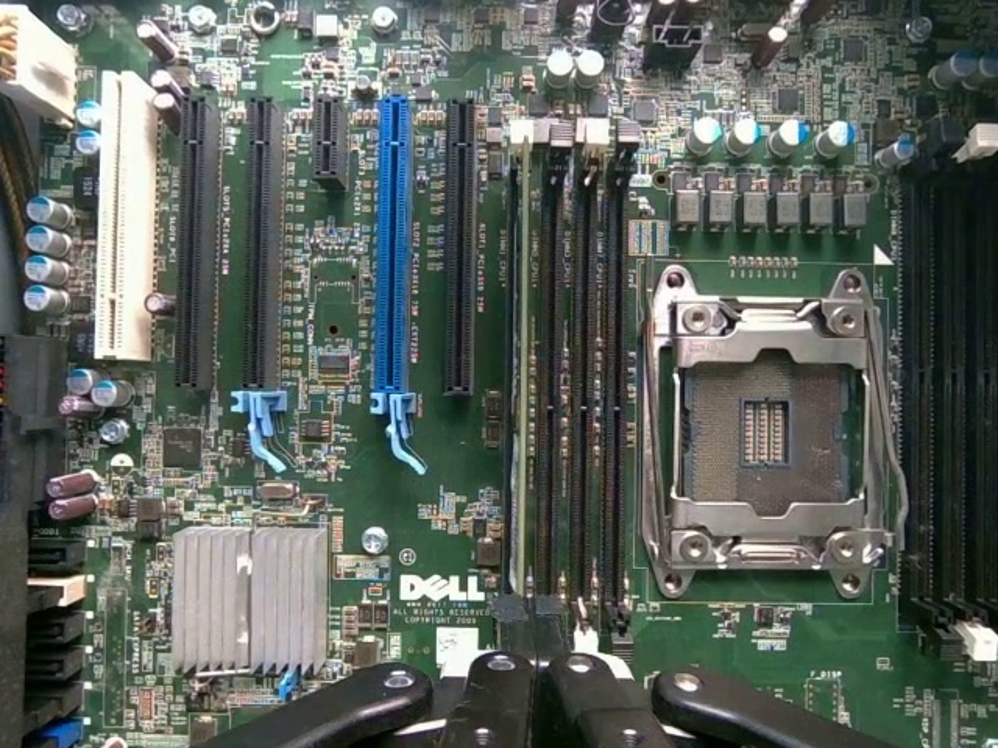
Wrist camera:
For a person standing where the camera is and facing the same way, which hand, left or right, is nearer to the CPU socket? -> right
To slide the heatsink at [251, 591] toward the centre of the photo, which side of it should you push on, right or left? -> left
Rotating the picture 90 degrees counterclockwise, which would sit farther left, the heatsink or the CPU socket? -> the CPU socket
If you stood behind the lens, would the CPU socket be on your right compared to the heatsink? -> yes
